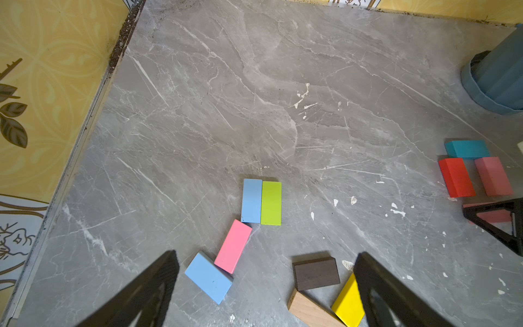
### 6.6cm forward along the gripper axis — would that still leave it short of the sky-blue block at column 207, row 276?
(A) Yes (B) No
(A) Yes

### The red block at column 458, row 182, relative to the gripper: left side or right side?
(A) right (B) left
(A) right

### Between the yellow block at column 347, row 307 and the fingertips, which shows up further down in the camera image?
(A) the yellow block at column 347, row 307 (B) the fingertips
(A) the yellow block at column 347, row 307

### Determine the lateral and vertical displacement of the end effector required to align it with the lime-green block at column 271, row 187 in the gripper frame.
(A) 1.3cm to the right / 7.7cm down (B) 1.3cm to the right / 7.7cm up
(A) 1.3cm to the right / 7.7cm down

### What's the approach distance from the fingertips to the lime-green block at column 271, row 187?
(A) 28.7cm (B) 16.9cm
(B) 16.9cm

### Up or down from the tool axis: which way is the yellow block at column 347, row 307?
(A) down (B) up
(A) down

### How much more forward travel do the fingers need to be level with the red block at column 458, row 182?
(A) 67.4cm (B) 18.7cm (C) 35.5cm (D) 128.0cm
(B) 18.7cm

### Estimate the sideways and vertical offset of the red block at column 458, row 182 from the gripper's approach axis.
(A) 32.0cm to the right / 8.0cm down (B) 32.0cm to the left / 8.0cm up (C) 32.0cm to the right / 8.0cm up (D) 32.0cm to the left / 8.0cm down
(A) 32.0cm to the right / 8.0cm down

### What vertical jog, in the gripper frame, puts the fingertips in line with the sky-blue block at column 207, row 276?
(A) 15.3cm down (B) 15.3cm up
(A) 15.3cm down

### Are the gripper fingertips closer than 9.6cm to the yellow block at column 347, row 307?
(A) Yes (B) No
(B) No

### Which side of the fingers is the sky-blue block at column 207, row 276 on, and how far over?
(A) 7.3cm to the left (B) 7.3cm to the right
(A) 7.3cm to the left

